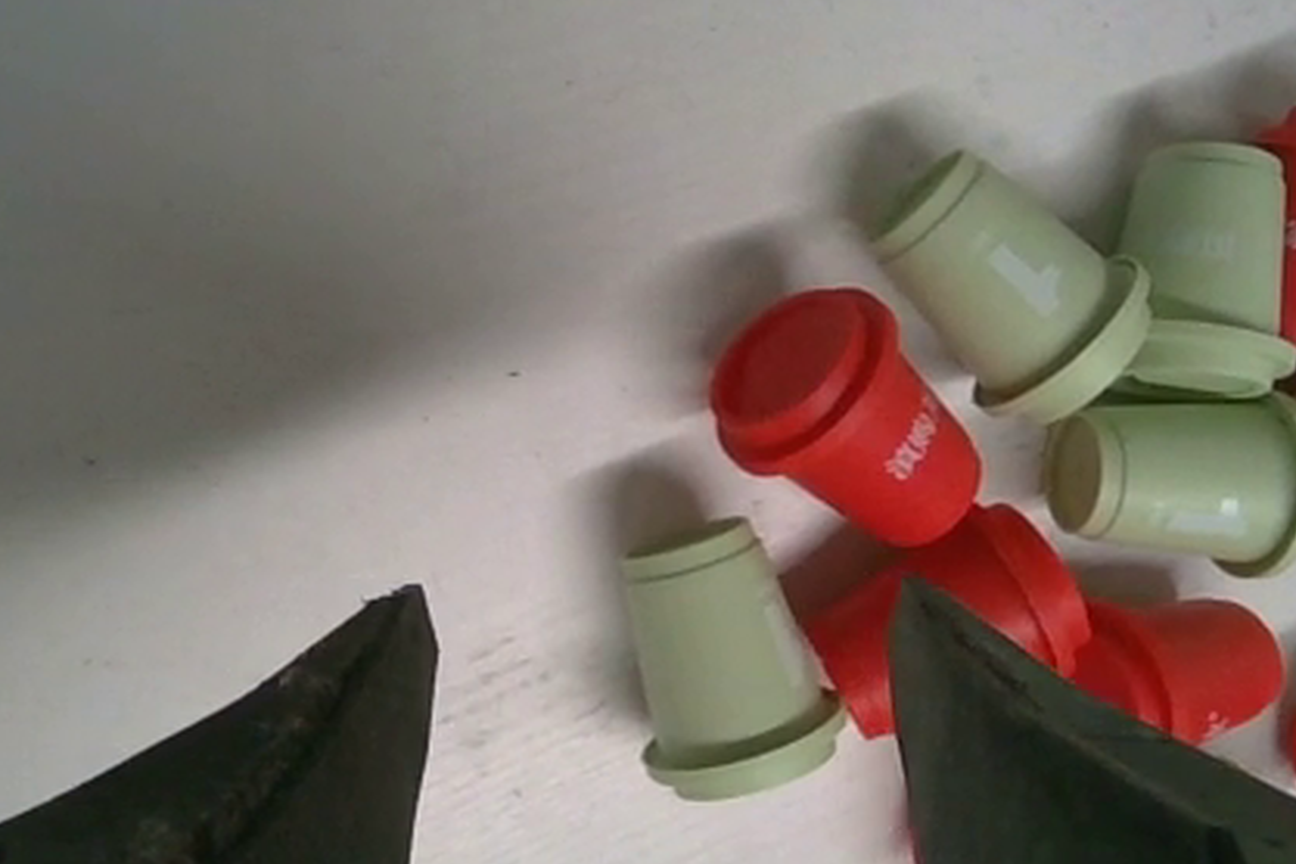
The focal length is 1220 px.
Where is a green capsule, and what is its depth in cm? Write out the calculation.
Pixel: (719, 666)
Edges: (669, 547), (765, 786)
Span in pixels = √((765 - 669)² + (786 - 547)²) = 258 px
True span ≈ 4.2 cm
Depth = focal length × true span / span in pixels = 1220 × 4.2 / 258 = 19.9 cm
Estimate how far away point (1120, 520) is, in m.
0.22
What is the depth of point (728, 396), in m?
0.21
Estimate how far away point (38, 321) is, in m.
0.20
